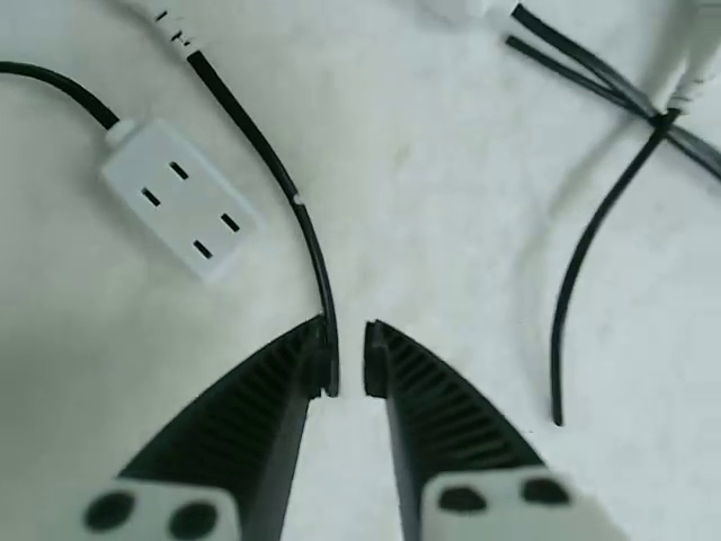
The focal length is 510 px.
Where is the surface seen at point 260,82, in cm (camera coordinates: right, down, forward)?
(-3.7, -6.5, 17.5)

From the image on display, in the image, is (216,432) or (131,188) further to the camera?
(131,188)

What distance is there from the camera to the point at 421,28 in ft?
0.591

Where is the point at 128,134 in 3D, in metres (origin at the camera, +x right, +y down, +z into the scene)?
(-0.081, -0.046, 0.171)

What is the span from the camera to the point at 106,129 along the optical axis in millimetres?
170

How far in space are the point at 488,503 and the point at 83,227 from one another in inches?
6.24

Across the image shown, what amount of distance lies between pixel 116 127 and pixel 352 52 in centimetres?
8.4

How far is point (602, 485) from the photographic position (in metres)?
0.197

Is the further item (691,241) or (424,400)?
(691,241)

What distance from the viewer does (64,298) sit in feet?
0.570

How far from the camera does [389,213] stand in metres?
0.183

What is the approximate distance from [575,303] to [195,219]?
0.465 ft

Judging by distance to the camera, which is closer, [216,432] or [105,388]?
[216,432]

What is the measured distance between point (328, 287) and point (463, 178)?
0.207 feet

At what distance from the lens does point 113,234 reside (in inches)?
6.85

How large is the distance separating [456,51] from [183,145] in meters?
0.101

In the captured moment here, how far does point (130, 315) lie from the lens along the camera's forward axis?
17.6 centimetres

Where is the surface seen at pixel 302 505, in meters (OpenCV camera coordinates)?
(-0.025, 0.086, 0.187)

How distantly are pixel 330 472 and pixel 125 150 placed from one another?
13.4 cm

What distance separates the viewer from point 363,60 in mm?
179

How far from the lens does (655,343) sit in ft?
0.642
